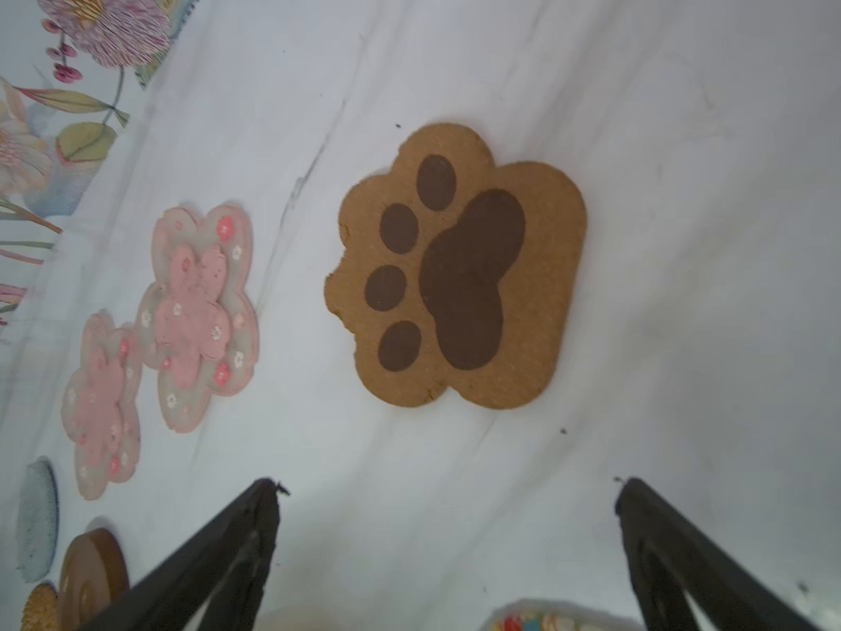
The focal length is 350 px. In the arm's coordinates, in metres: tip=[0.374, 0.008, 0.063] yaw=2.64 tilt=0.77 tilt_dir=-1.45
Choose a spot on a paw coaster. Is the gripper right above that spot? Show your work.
Paw coaster: at (458, 267)
Where the gripper would land: (503, 451)
Offset right in the image ≈ -0.017 m
Offset up in the image ≈ 0.070 m
Image right, in the arm's axes = (cos(yaw), sin(yaw)) = (cos(2.64), sin(2.64)) = (-0.877, 0.481)
Image up, in the arm's axes = (-sin(yaw), cos(yaw)) = (-0.481, -0.877)
Move = offset right · image right + offset up · image up = -0.017 · (-0.877, 0.481) + 0.070 · (-0.481, -0.877) = (-0.019, -0.070) m
Target = tip + move = (0.374, 0.008) + (-0.019, -0.070) = (0.355, -0.062) m
Distance to move = √((-0.019)² + (-0.070)²) = 0.073 m
Lined up (within 0.02 m)? 0.073 ≥ 0.02, so no
